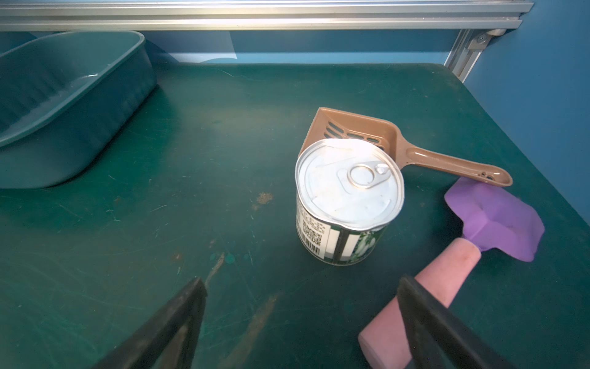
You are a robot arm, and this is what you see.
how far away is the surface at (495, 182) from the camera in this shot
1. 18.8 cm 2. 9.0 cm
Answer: 1.
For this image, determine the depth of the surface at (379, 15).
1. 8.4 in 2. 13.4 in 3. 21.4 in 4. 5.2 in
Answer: 2.
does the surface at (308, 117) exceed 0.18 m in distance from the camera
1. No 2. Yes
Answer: 2.
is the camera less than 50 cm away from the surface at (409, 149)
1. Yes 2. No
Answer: 1.
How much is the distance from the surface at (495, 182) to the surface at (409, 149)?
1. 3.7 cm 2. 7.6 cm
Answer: 2.
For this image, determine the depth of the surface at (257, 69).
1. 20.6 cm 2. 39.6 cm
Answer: 2.
